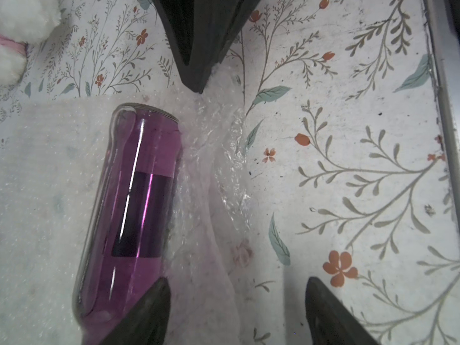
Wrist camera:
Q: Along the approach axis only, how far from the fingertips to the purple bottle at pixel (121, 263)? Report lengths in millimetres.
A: around 37 mm
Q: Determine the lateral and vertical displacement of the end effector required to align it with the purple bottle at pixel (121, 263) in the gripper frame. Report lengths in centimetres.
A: 8.1 cm to the left, then 2.9 cm down
